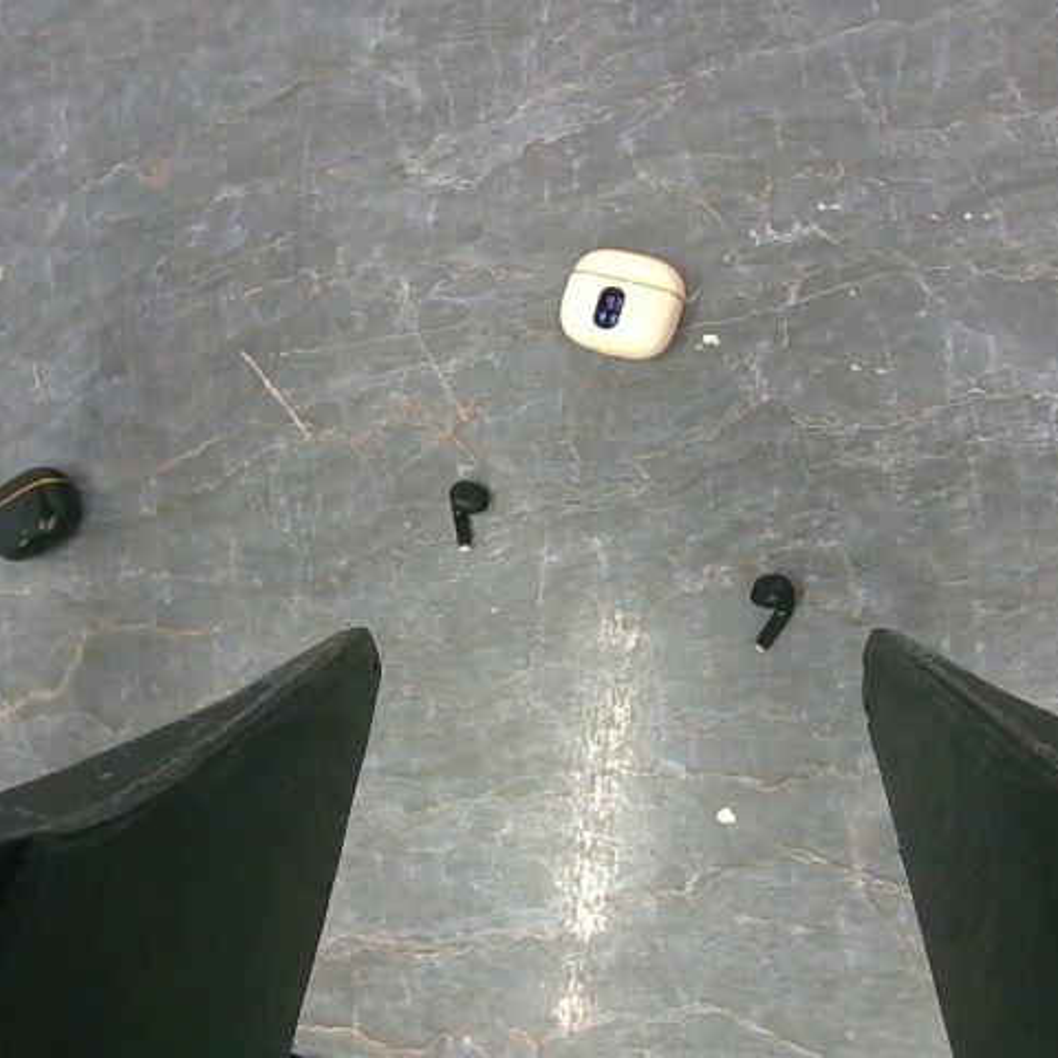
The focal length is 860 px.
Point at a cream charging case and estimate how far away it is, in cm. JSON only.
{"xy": [624, 298], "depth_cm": 37.0}
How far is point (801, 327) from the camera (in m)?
0.370
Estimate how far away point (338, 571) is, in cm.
42.3
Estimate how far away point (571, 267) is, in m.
0.407
